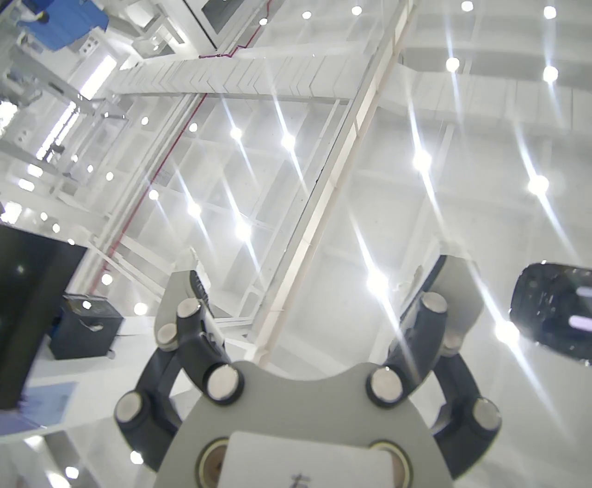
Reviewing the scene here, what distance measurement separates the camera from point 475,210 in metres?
2.81

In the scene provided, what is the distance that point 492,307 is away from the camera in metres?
2.32

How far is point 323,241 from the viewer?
3255 mm

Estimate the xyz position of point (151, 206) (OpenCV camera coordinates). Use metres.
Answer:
(-2.891, -0.519, 4.305)

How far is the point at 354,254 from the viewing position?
3.11 meters

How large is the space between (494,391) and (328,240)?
246.7cm

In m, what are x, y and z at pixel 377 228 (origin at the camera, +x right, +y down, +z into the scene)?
(1.146, -0.072, 3.168)

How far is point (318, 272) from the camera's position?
3221 mm

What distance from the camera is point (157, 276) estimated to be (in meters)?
3.81

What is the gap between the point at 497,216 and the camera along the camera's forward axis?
272.2cm

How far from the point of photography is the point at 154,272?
3828mm

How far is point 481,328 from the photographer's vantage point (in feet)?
7.70

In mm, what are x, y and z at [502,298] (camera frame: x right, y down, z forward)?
(2286, 730, 2362)

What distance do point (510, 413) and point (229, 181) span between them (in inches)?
191.11
